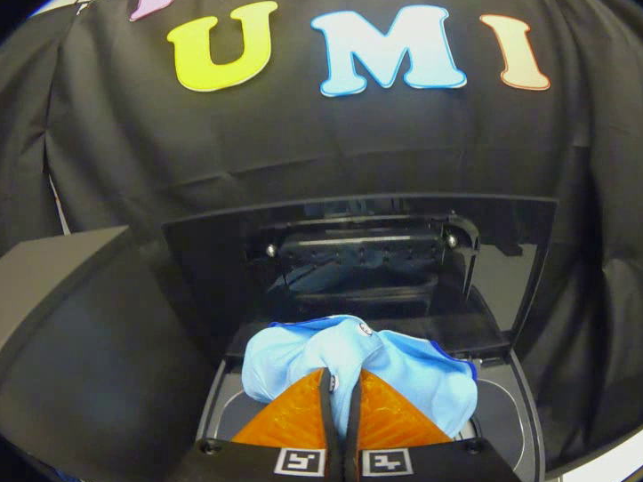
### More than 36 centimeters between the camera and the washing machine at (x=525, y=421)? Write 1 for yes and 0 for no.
0

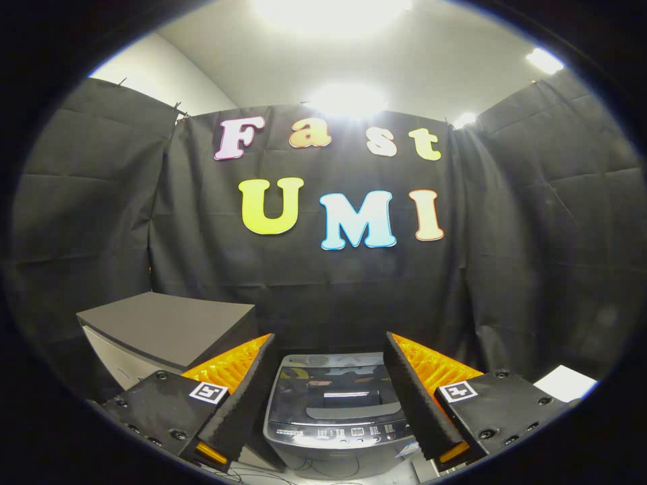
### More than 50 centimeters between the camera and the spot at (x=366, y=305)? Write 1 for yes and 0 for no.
1

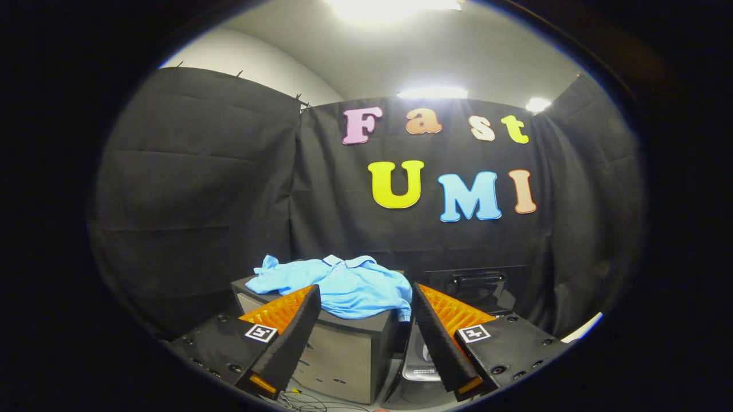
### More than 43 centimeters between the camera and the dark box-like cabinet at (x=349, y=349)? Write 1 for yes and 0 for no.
0

